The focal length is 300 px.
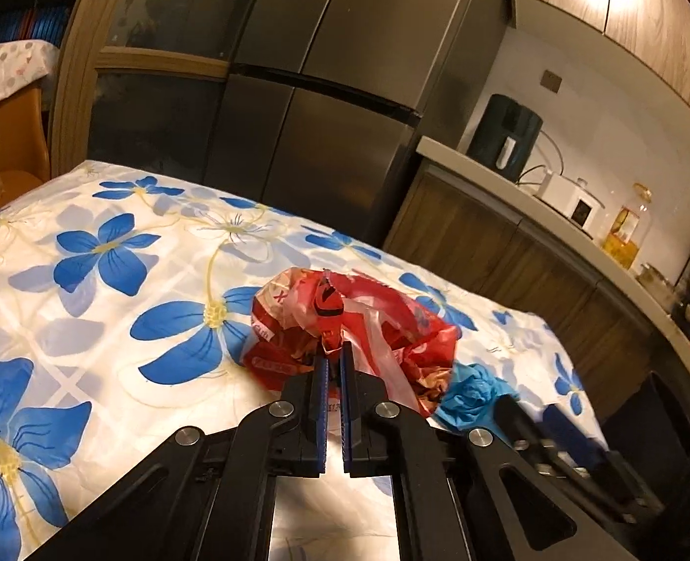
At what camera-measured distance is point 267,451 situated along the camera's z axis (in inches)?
2.49

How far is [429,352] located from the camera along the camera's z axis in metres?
0.140

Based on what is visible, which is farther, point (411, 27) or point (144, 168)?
point (144, 168)

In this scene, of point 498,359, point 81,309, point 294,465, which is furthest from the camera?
point 498,359

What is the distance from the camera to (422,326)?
14.5 cm

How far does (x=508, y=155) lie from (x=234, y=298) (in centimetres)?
100.5

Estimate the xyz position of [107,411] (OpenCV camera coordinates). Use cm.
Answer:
(-10.6, 6.0, 9.4)

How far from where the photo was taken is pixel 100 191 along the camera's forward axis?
0.753ft

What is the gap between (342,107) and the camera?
2.238ft

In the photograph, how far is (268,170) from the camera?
2.820 ft

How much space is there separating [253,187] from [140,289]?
2.702ft

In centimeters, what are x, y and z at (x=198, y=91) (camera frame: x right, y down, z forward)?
(-52.5, -68.7, 83.5)

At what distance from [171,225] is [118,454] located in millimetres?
202

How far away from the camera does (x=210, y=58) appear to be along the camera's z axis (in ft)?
2.627

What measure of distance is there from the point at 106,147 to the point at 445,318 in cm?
105.6

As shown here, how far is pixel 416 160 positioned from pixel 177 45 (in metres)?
0.895

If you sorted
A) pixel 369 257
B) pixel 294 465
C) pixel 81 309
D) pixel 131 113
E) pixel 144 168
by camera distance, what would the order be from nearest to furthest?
pixel 294 465 → pixel 81 309 → pixel 369 257 → pixel 131 113 → pixel 144 168

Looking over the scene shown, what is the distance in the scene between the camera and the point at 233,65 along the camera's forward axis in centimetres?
81.3

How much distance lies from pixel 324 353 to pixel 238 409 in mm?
58

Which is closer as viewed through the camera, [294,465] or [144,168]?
[294,465]

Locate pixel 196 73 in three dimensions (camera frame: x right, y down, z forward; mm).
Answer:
(-507, -719, 768)

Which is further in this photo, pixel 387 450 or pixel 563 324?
pixel 563 324

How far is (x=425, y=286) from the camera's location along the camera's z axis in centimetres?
32.4
